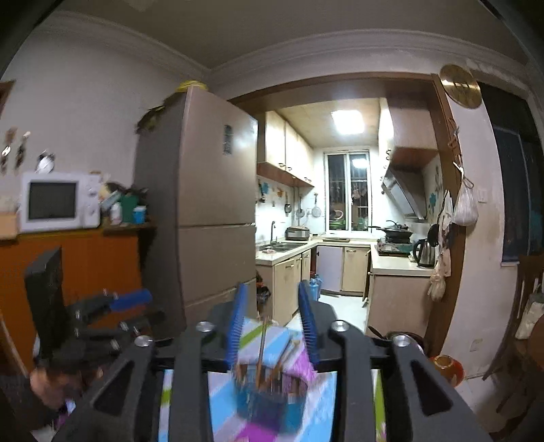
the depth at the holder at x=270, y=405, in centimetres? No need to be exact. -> Somewhere near 27 cm.
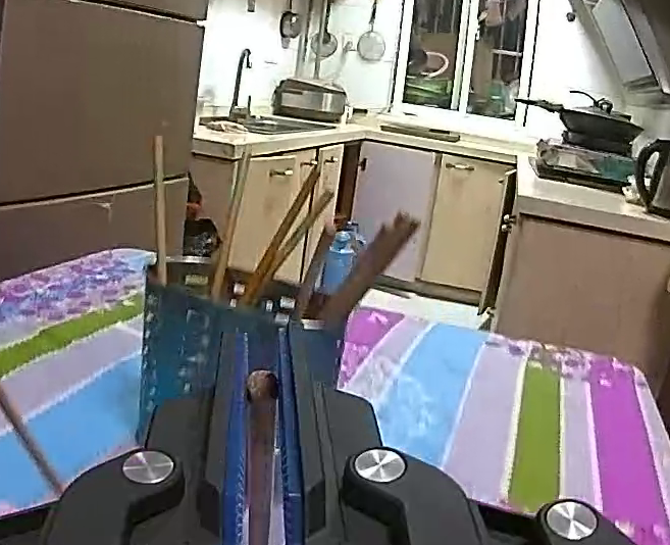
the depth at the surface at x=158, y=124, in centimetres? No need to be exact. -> Somewhere near 122 cm.
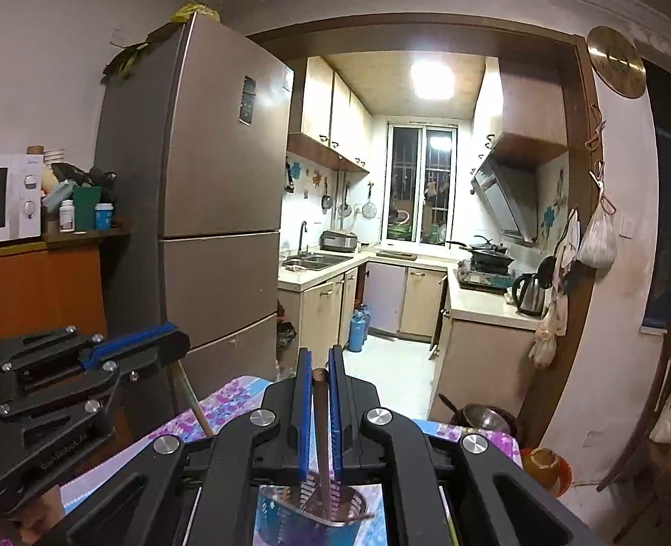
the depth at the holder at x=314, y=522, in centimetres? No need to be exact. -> Somewhere near 29 cm.
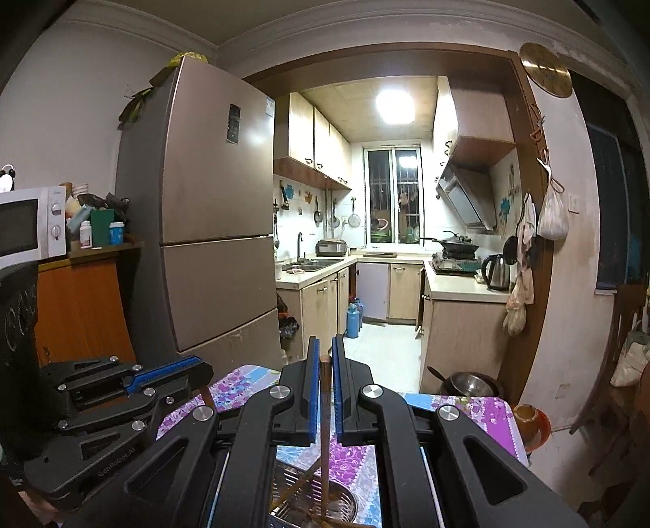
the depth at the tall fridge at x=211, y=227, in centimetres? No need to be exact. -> Somewhere near 79 cm.
